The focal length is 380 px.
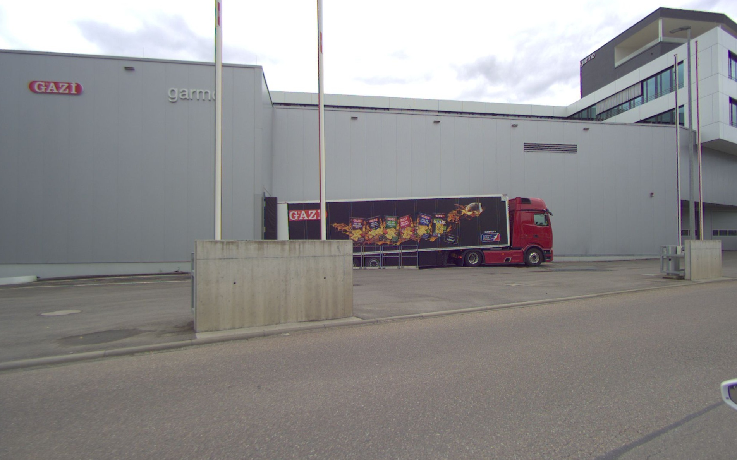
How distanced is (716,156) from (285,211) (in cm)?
3580

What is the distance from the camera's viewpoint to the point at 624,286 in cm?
1098

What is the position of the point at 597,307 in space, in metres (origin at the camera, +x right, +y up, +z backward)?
(4.89, -1.59, -8.11)

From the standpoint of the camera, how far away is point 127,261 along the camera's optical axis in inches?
683

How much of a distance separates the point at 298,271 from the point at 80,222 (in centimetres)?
1566

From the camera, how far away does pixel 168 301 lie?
8608 millimetres

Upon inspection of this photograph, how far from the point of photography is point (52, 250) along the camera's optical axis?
1683cm

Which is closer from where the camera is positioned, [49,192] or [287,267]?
[287,267]

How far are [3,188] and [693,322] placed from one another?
24.0 meters

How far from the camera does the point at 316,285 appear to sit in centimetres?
675

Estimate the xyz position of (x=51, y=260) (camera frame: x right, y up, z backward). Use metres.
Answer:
(-14.00, -1.32, -16.92)

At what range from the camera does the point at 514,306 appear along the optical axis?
8.20 metres

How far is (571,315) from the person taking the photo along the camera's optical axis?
23.7 ft

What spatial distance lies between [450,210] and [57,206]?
18842 millimetres

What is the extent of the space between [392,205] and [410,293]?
37.5 ft

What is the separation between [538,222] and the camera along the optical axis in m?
22.5

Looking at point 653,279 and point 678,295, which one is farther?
point 653,279

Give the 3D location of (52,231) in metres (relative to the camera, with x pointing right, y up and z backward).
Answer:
(-13.90, -0.04, -16.86)

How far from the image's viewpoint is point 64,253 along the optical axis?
17.0m

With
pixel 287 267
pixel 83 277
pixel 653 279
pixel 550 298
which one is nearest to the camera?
pixel 287 267

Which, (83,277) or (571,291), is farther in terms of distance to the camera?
(83,277)

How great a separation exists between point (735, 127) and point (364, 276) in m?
33.7

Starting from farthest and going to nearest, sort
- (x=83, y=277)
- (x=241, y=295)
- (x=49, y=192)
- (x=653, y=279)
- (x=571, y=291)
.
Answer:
(x=49, y=192), (x=83, y=277), (x=653, y=279), (x=571, y=291), (x=241, y=295)
